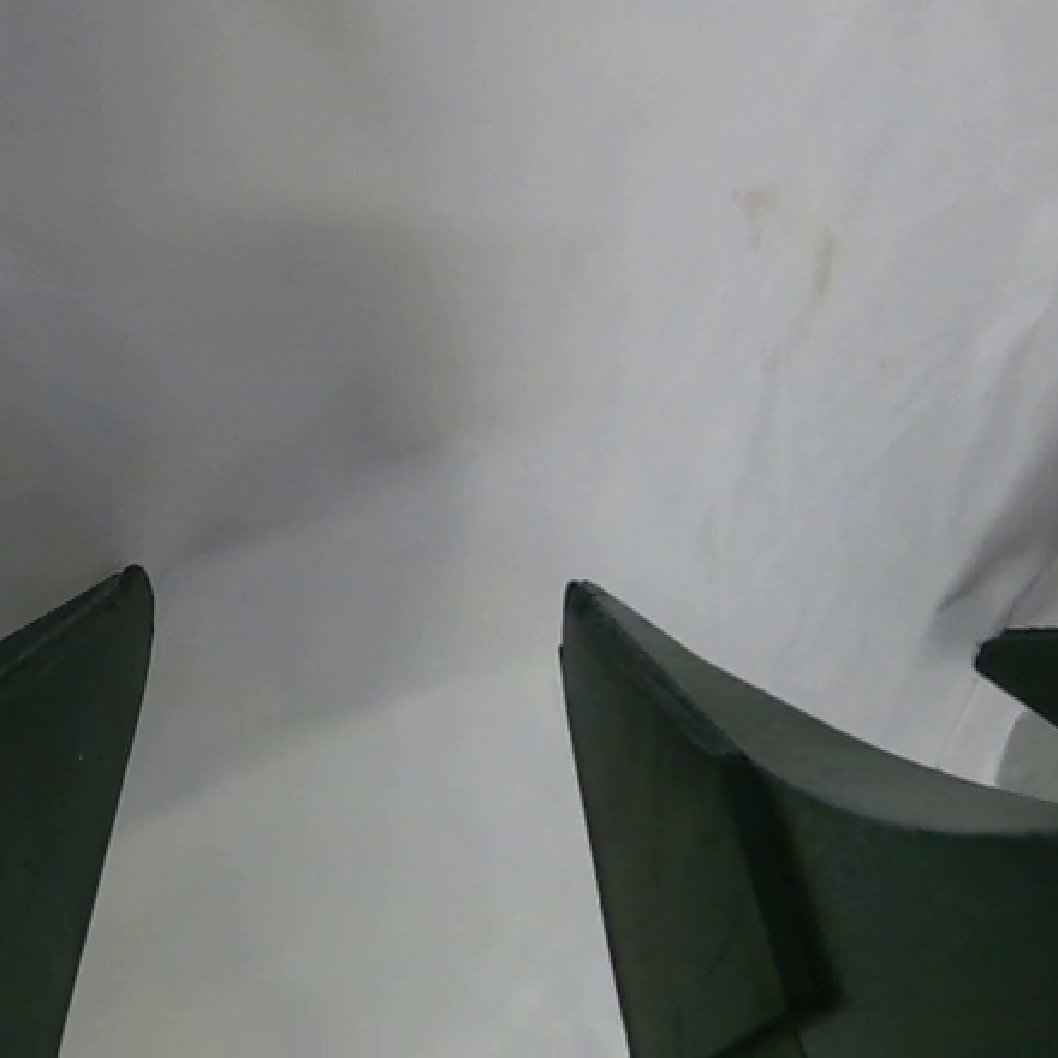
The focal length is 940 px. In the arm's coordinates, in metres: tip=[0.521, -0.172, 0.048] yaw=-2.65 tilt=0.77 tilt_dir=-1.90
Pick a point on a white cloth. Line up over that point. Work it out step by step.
White cloth: at (371, 270)
Spot straight below the gripper: (272, 537)
Gap right in the picture ≈ 0.020 m
Gap up in the picture ≈ 0.046 m
Picture right, in the arm's axes = (cos(yaw), sin(yaw)) = (cos(-2.65), sin(-2.65)) = (-0.882, -0.472)
Picture up, in the arm's axes = (-sin(yaw), cos(yaw)) = (0.472, -0.882)
Move = gap right · picture right + gap up · picture up = 0.020 · (-0.882, -0.472) + 0.046 · (0.472, -0.882) = (0.004, -0.050) m
New position = tip + move = (0.521, -0.172) + (0.004, -0.050) = (0.525, -0.222) m
Distance to move = √(0.004² + (-0.050)²) = 0.050 m
Lined up before moving (within 0.02 m)? 0.050 ≥ 0.02, so no
